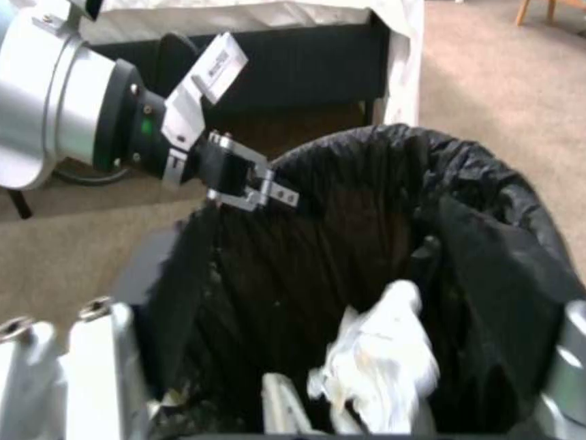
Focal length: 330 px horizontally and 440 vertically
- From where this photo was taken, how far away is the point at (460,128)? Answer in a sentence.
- Along the camera's viewing axis, the point at (460,128) is 113.1 cm out.
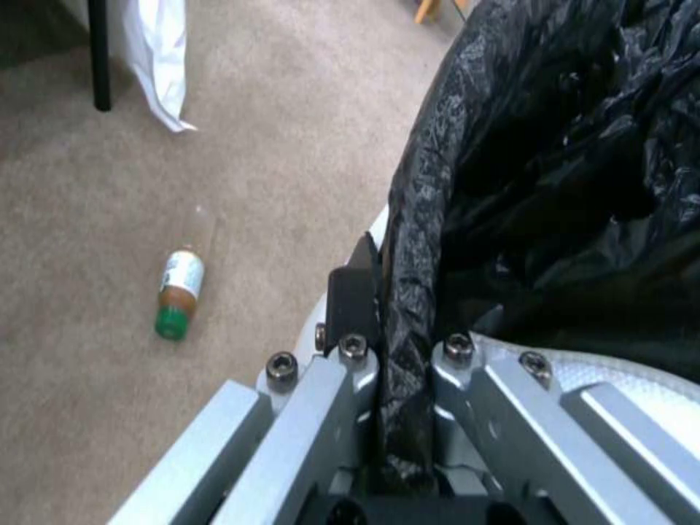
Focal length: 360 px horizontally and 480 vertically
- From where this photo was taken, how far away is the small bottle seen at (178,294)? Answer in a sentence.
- Along the camera's viewing axis, the small bottle seen at (178,294) is 47.9 cm out.
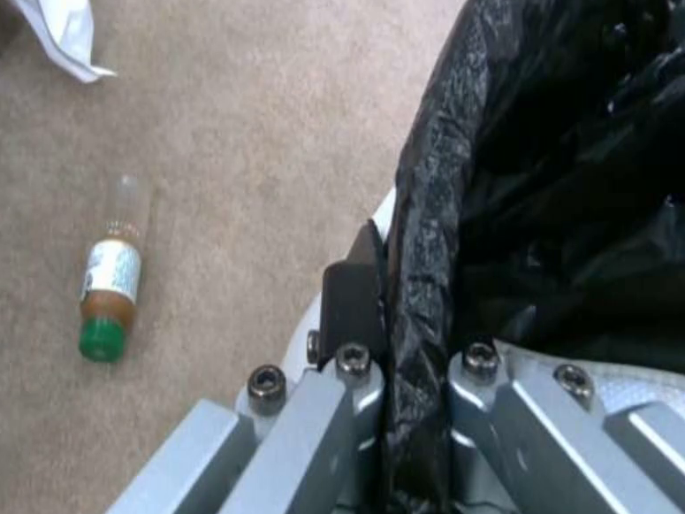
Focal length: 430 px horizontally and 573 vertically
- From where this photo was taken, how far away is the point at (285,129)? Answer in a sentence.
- Along the camera's viewing axis, the point at (285,129) is 69.6 cm out.
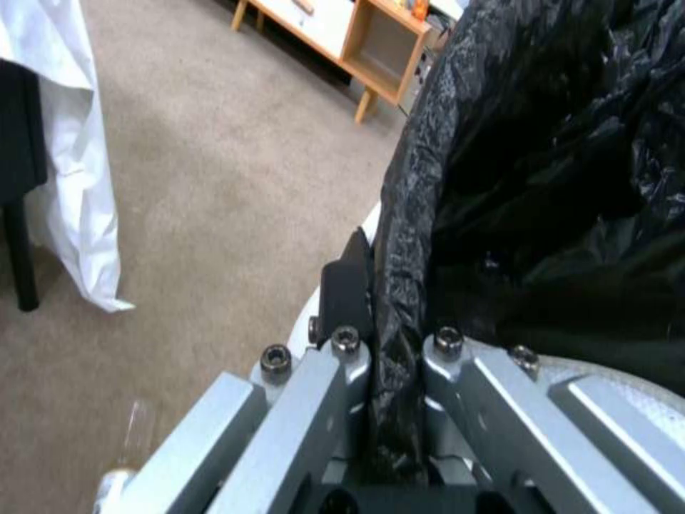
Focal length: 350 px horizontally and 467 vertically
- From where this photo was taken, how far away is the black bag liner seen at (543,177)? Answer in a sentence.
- Along the camera's viewing axis, the black bag liner seen at (543,177) is 18.9 cm out.
